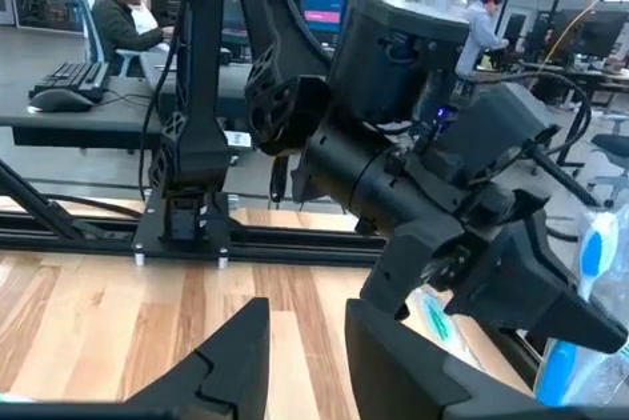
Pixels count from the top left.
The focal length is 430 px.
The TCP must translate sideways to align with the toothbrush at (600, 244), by 14 centimeters right.
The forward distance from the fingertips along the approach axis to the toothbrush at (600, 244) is 9 centimeters.
